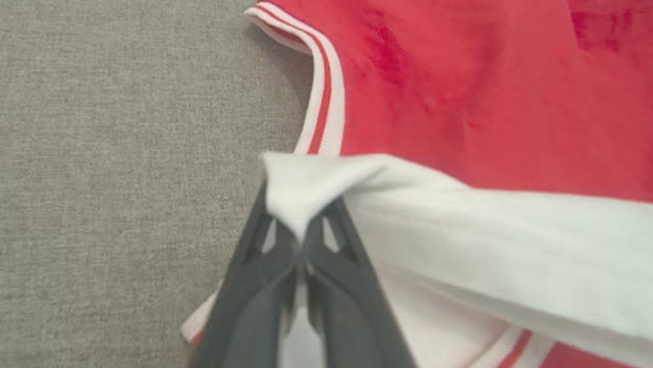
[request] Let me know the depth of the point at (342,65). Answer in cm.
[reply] Roughly 20.1 cm from the viewpoint.
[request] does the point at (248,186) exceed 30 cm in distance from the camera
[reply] no
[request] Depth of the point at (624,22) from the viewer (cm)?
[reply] It's about 26.6 cm away.
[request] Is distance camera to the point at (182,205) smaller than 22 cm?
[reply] yes
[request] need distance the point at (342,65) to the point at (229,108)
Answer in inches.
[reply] Around 2.0 in, point to point.
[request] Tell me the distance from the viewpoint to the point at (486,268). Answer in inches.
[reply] Somewhere near 4.6 in.
